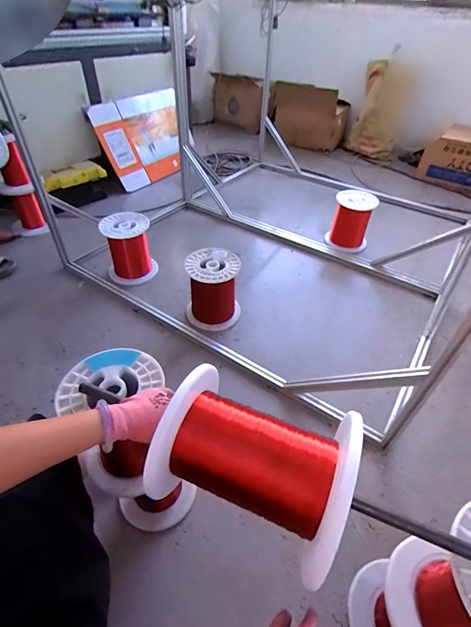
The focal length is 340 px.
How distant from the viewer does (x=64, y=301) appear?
1430mm

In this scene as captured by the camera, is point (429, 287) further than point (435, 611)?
Yes

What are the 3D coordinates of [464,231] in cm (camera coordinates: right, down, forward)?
(86.2, -30.8, 127.9)

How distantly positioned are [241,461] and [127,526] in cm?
52.4

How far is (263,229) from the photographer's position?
67.70 inches

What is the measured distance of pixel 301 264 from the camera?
5.123 ft

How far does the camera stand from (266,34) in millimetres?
1965

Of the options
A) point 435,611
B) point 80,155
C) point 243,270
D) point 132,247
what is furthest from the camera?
point 80,155

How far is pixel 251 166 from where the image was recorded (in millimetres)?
2319

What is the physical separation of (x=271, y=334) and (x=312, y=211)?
38.63 inches

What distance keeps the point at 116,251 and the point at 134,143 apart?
1030 mm

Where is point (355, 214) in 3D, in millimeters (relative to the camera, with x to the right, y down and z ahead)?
(563, -469, 1597)

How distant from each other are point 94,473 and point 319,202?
1.81 m

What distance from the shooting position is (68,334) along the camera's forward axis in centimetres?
129.4

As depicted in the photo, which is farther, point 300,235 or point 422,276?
point 300,235

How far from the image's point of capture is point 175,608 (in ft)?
2.34

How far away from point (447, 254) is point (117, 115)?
1975mm

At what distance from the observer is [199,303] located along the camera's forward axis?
1.19m

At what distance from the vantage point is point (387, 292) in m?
1.46

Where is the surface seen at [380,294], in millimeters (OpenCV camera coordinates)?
(617, -80, 1449)

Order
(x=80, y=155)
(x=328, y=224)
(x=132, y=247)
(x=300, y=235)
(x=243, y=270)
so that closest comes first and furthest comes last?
(x=132, y=247) → (x=243, y=270) → (x=300, y=235) → (x=328, y=224) → (x=80, y=155)

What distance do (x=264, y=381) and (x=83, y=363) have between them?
635 mm
